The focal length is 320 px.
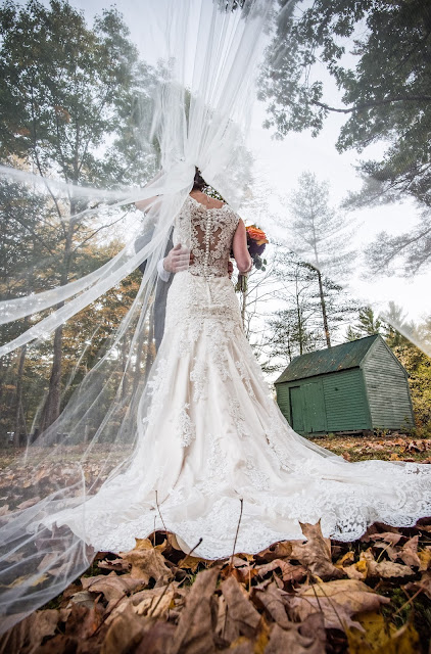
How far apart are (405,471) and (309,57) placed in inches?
106

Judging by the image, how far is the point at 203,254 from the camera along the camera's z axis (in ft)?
9.59

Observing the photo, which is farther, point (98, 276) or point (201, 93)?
point (201, 93)

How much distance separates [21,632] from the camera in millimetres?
786

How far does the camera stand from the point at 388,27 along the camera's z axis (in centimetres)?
171

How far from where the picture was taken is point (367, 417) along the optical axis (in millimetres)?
11594

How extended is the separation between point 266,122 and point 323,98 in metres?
0.50

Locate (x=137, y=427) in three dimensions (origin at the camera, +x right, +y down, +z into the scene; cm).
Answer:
(-54, 69, 222)

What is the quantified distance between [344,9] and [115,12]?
4.99ft

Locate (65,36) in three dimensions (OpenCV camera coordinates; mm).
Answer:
(-902, -1752, 1940)

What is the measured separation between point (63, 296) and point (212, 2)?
8.05 ft

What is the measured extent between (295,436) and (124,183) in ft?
7.93

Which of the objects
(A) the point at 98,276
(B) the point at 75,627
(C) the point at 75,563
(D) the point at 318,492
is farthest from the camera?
(A) the point at 98,276

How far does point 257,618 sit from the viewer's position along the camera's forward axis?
0.70 meters

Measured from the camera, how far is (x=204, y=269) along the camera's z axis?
2.90 m

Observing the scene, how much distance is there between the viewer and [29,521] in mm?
1467

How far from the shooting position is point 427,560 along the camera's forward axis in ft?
3.86

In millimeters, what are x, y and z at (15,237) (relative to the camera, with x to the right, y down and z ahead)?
(-1106, -495, 1782)

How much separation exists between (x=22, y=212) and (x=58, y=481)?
1.49m

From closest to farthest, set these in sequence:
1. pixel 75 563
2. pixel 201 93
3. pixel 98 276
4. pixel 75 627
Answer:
pixel 75 627, pixel 75 563, pixel 98 276, pixel 201 93

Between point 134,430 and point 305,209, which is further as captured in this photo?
point 305,209

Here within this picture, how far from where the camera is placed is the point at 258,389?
8.94ft

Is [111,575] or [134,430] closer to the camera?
[111,575]
